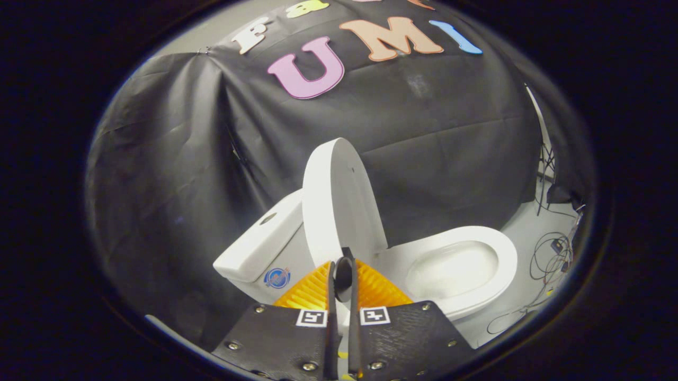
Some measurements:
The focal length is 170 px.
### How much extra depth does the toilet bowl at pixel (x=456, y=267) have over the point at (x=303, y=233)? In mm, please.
76

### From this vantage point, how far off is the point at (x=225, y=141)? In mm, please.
525

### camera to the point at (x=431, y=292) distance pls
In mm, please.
388

